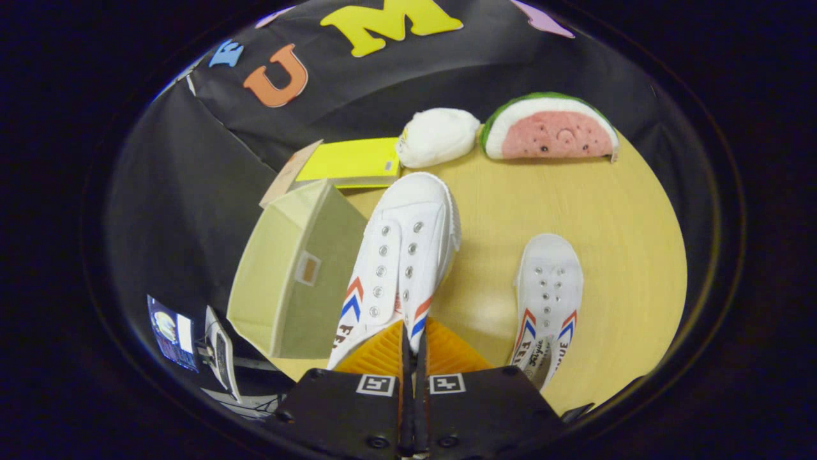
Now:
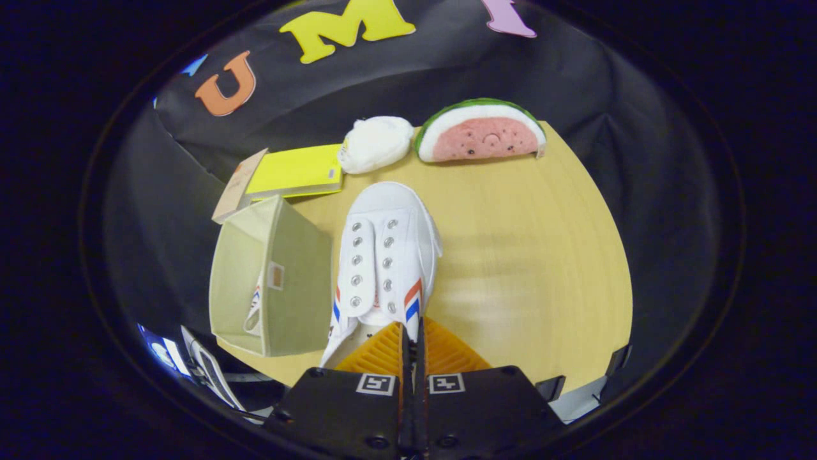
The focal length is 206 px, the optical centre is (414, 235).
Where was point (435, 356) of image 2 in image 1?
on the gripper
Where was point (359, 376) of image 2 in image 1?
on the gripper
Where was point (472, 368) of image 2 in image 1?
on the gripper
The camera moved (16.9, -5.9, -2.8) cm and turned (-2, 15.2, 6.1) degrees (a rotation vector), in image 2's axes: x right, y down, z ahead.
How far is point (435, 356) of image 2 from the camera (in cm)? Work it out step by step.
Match in image 1: it moves with the camera, so can't triangulate
Depth by eye ≈ 8.7 cm
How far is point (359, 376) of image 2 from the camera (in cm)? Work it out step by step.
Match in image 1: it moves with the camera, so can't triangulate
Depth by eye ≈ 6.1 cm
